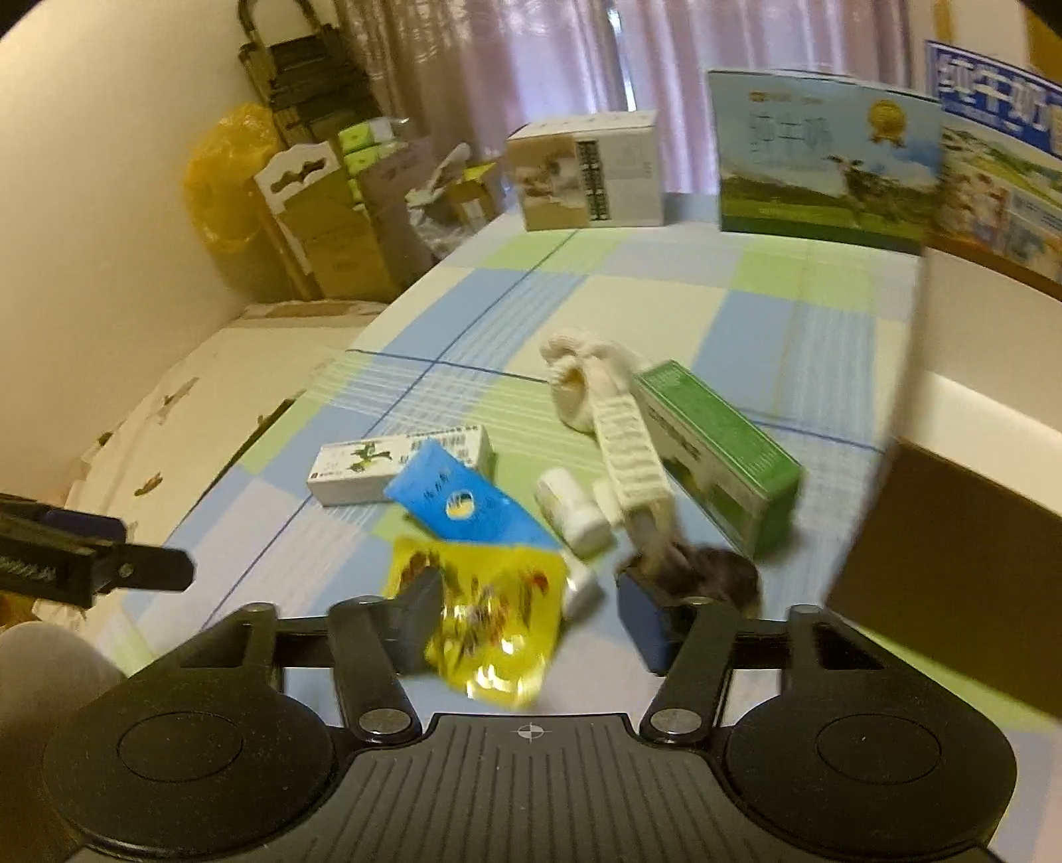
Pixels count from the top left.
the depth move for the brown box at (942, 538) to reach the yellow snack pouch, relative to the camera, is farther
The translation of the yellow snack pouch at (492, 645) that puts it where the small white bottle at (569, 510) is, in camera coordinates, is 40mm right, 64mm up and 28mm forward.
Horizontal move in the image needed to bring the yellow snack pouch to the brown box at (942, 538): right.
